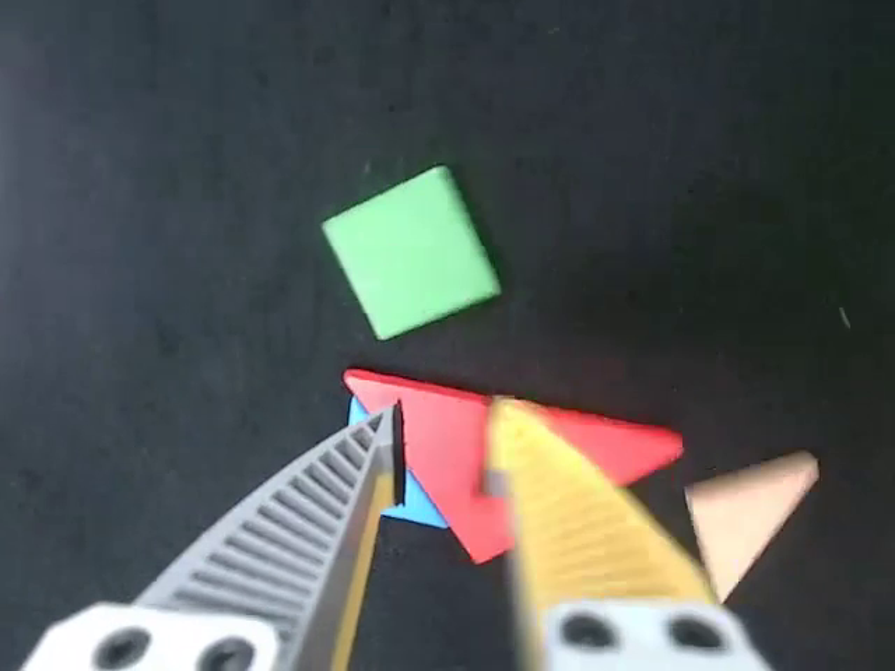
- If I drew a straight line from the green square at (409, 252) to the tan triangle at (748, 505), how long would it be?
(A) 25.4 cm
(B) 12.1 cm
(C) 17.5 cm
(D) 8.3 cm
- (B)
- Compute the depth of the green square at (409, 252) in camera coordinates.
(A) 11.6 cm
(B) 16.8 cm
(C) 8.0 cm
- (B)
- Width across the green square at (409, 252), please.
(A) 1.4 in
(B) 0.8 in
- (A)
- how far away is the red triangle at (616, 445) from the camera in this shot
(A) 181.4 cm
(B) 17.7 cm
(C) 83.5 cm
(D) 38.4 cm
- (B)
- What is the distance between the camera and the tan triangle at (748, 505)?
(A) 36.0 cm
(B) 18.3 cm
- (B)
